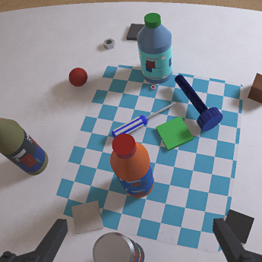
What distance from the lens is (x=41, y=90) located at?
62.1cm

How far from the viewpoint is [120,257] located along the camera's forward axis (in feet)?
0.991

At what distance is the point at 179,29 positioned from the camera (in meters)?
0.655

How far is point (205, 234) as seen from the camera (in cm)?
42.1

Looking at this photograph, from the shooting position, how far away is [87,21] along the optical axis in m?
0.721

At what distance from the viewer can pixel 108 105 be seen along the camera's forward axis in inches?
22.47

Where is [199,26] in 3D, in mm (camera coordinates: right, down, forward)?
(174, -273, 655)

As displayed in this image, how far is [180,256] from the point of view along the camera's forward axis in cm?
41.1

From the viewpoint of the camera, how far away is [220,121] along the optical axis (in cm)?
51.6

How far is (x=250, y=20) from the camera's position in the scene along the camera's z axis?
0.648 m
